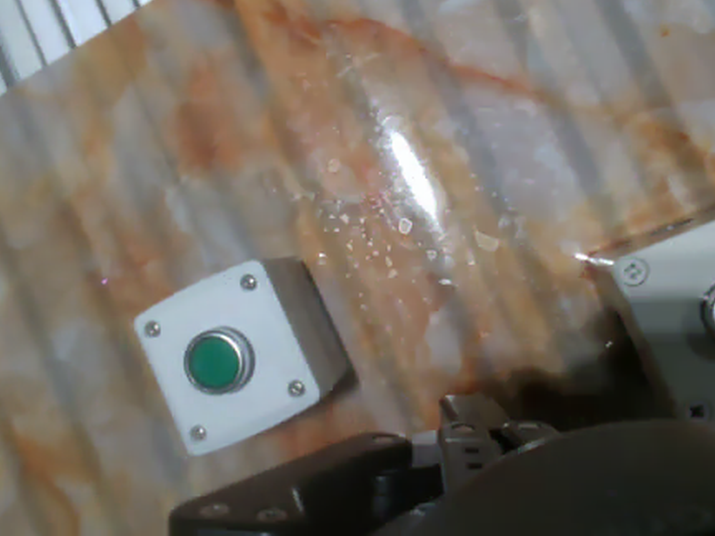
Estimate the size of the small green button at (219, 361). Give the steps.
Actual size ≈ 2.9 cm
Edges: (186, 361), (250, 361)
Size in the image = 250 - 186 = 64 px
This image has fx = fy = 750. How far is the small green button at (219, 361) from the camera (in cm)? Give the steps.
Distance from the camera = focal length × actual size / size in the image = 750 × 2.9 / 64 = 34.0 cm
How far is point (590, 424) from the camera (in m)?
0.38
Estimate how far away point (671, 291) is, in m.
0.30
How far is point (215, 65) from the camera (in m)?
0.42
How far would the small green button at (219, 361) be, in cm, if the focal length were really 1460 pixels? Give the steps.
Distance from the camera = focal length × actual size / size in the image = 1460 × 2.9 / 64 = 66.2 cm
